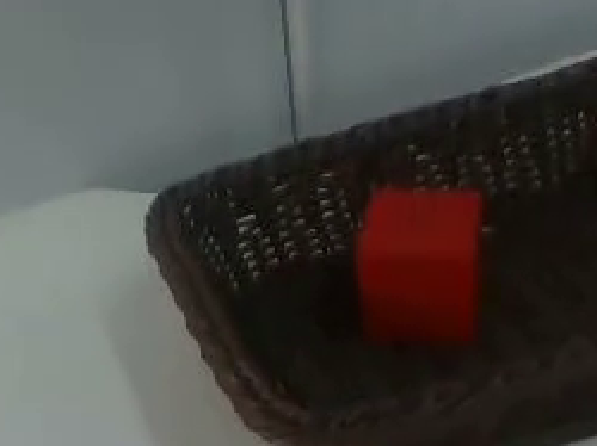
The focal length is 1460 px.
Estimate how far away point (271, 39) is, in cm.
80.0
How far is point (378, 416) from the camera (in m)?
0.55
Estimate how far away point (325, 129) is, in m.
0.85
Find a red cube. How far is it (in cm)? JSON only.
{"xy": [419, 242], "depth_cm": 62.4}
